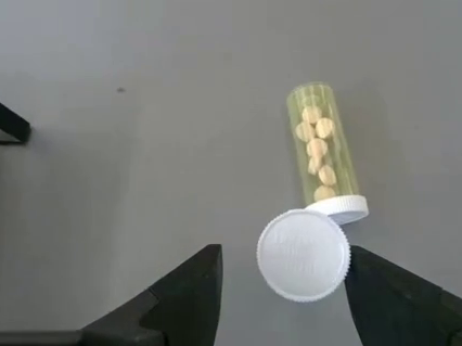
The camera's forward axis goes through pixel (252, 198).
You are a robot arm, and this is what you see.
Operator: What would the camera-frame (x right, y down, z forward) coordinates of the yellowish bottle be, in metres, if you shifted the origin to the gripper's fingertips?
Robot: (0.023, -0.019, 0.032)
